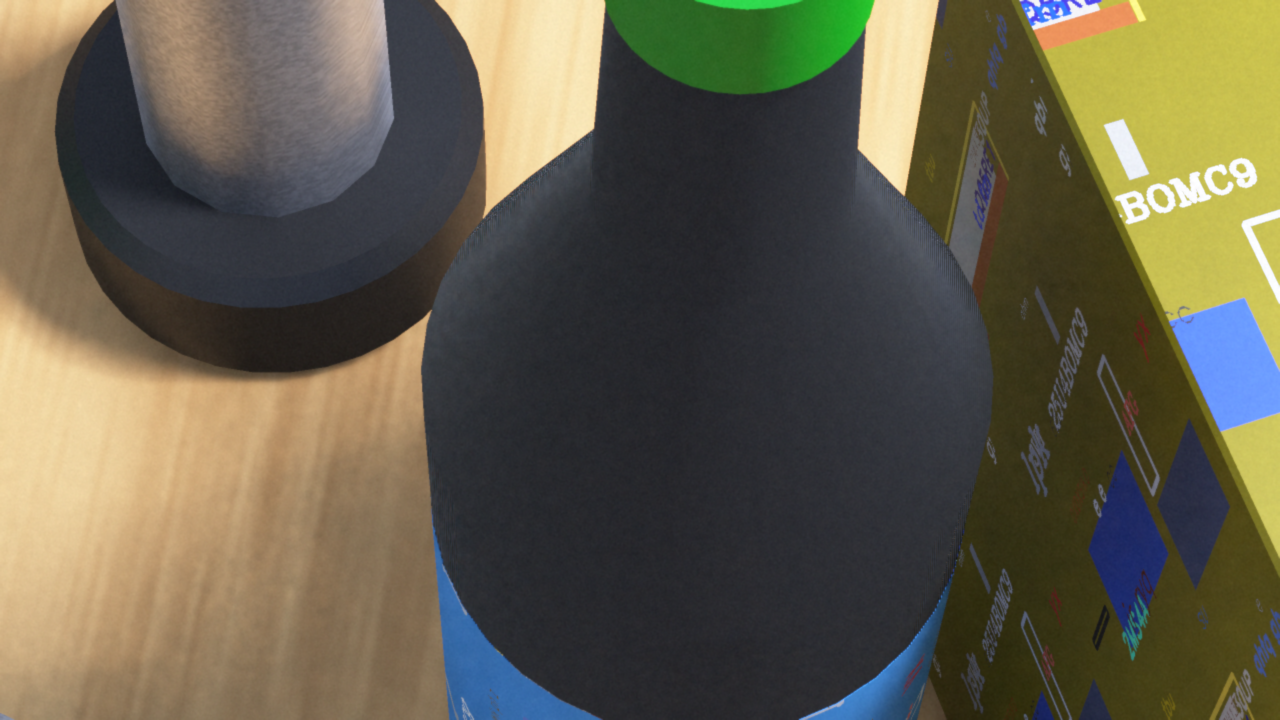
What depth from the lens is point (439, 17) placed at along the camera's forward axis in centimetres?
67.4

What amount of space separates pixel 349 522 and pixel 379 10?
0.100 metres

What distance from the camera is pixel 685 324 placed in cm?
42.2

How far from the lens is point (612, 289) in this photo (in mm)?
425

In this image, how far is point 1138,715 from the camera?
20.59 inches

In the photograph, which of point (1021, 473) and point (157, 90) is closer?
point (1021, 473)

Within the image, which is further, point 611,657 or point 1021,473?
point 1021,473

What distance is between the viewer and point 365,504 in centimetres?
66.6

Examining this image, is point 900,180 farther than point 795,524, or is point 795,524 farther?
point 900,180

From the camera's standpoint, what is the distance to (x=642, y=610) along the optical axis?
1.488 ft

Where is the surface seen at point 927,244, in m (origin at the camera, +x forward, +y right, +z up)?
(0.458, 0.037, 0.015)

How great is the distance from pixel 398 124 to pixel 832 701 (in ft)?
0.683

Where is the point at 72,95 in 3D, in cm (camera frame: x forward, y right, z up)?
(66.4, -10.6, 4.9)

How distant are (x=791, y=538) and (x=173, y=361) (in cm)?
25.7

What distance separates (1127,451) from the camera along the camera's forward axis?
0.489 metres

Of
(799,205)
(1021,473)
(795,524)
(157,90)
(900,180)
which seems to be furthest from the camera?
(900,180)

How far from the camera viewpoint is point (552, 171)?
447 millimetres

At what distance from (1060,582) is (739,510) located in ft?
0.378

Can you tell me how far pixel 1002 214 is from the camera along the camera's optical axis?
0.514 meters

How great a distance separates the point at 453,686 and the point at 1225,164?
0.149 meters

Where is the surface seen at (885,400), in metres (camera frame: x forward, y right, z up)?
(0.442, 0.030, -0.005)

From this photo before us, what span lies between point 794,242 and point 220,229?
0.259 meters

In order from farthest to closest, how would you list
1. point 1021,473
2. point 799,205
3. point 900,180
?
point 900,180
point 1021,473
point 799,205
